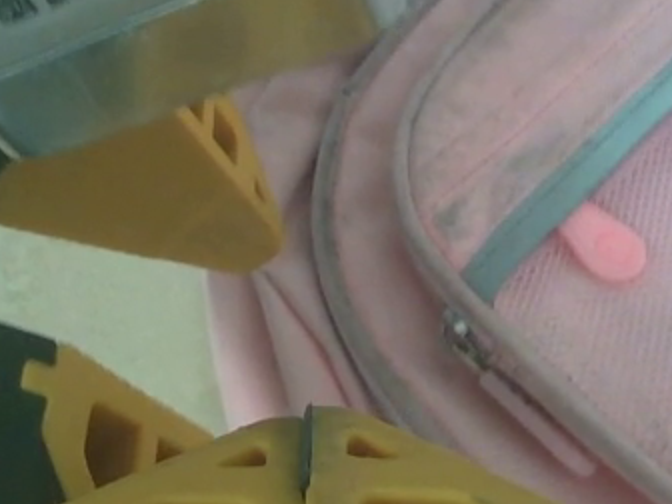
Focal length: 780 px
[INFO] depth offset the spot at pixel (669, 321) relative to the spot at pixel (301, 449): 104 mm
[INFO] depth offset the spot at pixel (99, 315) relative to the spot at pixel (671, 59): 63 mm
[INFO] closer to viewer the spot at pixel (155, 323) vs the spot at pixel (541, 215): the spot at pixel (541, 215)
[INFO] estimated 3D distance, the spot at pixel (561, 123) to the spot at pixel (671, 59): 34 mm
[INFO] the spot at pixel (561, 123) depth estimate: 202 mm
